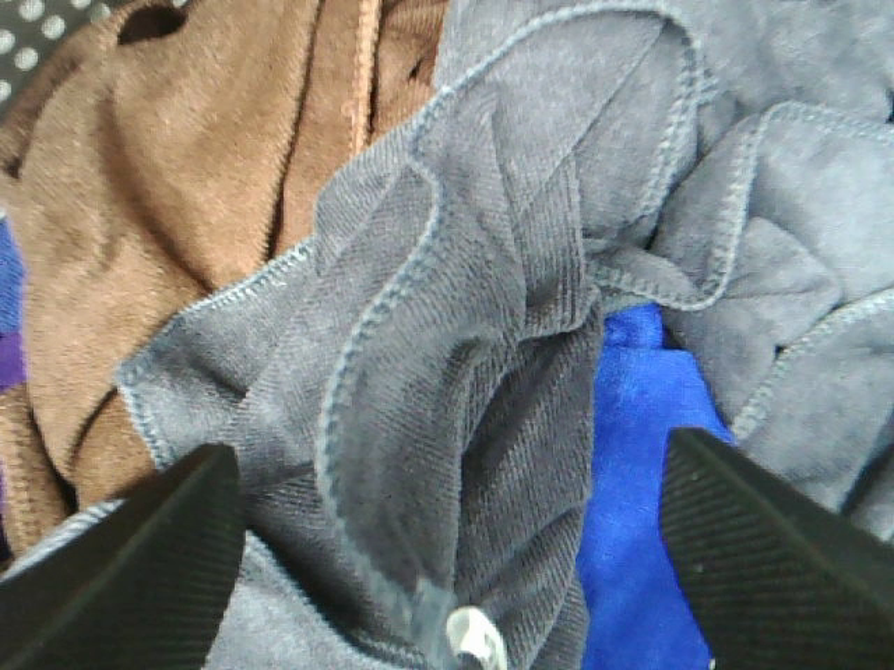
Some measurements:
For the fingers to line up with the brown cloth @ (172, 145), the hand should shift 6.8 centimetres left.
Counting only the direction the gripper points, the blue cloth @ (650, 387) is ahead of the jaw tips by 6.9 centimetres.
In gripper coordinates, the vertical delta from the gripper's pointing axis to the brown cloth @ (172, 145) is 4.8 centimetres up.
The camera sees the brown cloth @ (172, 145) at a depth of 17.7 centimetres.
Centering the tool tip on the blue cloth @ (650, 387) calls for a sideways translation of 5.8 centimetres right.
